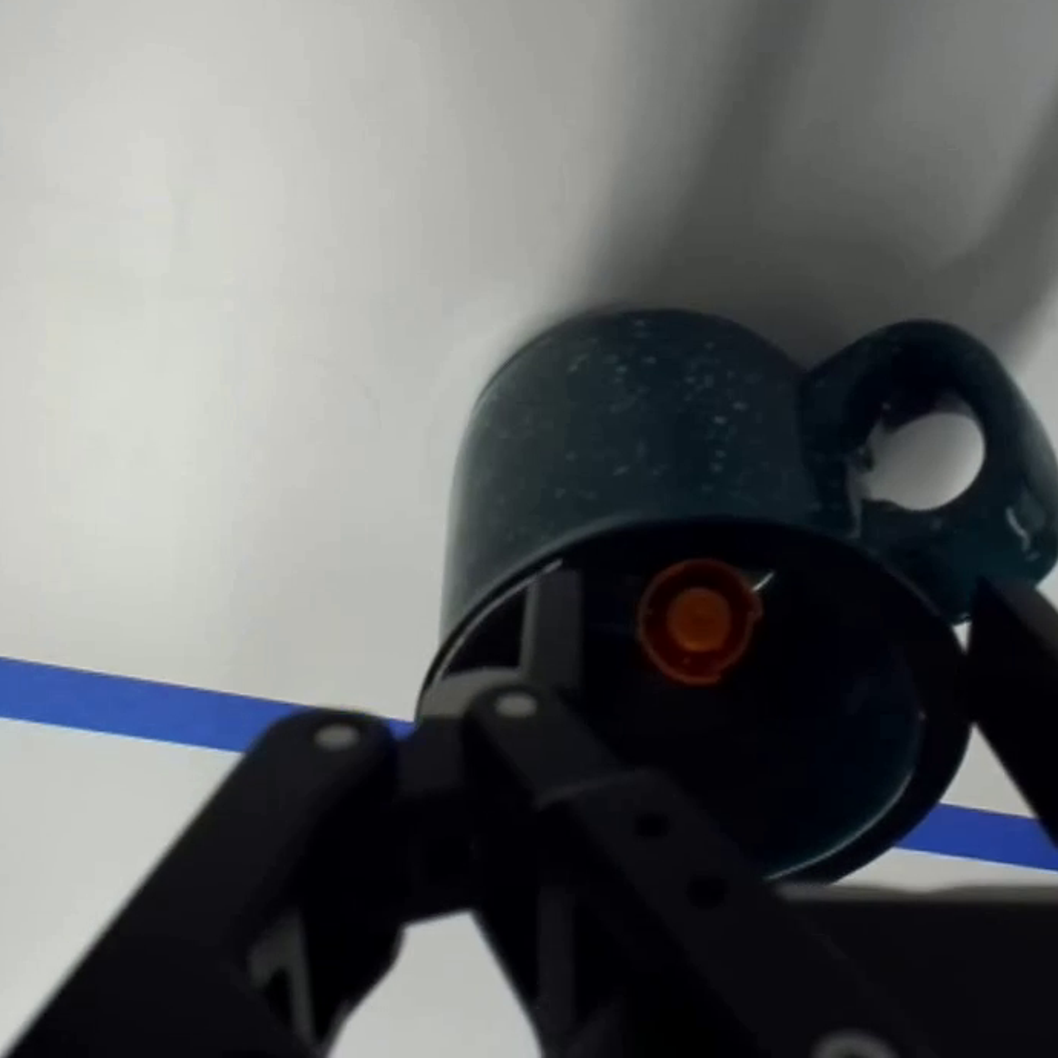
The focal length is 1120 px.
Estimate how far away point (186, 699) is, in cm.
32.3
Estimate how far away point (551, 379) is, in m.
0.241
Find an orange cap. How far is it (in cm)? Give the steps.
Pixel: (701, 611)
Endpoints: (652, 663), (741, 574)
Apparent span = sqrt((741 - 652)**2 + (663 - 574)**2) = 126 px
Actual span ~ 2.0 cm
Depth = focal length * actual span / apparent span = 1120 * 2.0 / 126 = 17.8 cm
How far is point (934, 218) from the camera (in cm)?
25.1
